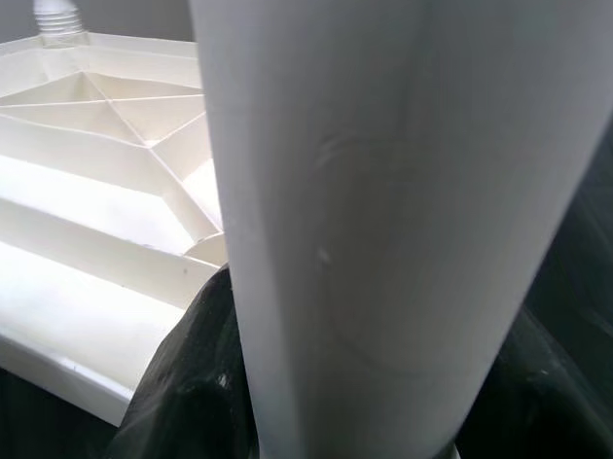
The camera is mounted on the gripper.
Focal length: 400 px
> Work out how far the point at [177, 358] is from the camera's viewpoint.
about 59 mm
> I need to know which is nearer the camera, the point at [215, 294] or the point at [447, 43].
the point at [447, 43]
> Where along the depth axis is the point at [509, 49], counting from the camera?
about 41 mm
> Depth of the point at [160, 356] from the viewer?
about 63 mm
> Please tell me the depth of the point at [537, 175] as seen from the camera.
about 50 mm
> Where along the depth axis is the point at [517, 92], counting from the camera?
about 43 mm
> If you measured straight from the point at [517, 92] to the point at [177, 358] with a ruler, what would you get?
about 57 mm
> The point at [509, 49] to the point at [160, 356], how far?
about 63 mm
